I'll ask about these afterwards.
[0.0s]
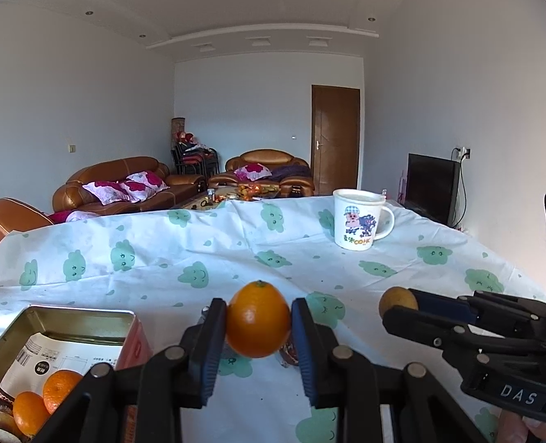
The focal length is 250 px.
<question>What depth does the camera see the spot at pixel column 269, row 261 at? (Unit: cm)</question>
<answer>38.5 cm</answer>
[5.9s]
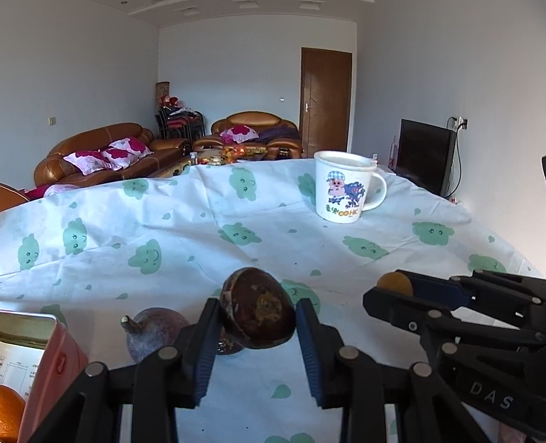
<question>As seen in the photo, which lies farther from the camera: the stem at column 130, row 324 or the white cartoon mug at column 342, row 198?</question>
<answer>The white cartoon mug</answer>
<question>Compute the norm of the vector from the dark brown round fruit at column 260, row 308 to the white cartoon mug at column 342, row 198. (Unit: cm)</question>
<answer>28.5 cm</answer>
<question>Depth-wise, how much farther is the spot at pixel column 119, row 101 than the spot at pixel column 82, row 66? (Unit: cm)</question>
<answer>89.4 cm</answer>
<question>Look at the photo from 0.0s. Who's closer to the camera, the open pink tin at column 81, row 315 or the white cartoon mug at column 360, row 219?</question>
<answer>The open pink tin</answer>
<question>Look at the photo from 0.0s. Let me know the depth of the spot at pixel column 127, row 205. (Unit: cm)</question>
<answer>206.5 cm</answer>
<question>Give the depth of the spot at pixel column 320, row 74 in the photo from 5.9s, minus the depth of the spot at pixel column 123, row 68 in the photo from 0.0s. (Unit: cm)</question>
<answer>106.0 cm</answer>
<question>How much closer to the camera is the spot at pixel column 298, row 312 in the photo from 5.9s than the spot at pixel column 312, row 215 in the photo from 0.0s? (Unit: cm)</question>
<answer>40.2 cm</answer>
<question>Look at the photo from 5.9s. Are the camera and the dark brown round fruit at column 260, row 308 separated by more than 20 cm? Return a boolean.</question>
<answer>False</answer>
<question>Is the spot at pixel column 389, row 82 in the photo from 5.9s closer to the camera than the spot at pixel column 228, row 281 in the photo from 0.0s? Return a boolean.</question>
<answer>False</answer>
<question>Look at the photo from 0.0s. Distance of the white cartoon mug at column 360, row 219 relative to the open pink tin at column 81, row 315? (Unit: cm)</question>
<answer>42.0 cm</answer>
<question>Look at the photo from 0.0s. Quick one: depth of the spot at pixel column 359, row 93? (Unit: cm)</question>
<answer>393.7 cm</answer>
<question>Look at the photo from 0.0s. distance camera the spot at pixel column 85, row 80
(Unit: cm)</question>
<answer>204.8 cm</answer>
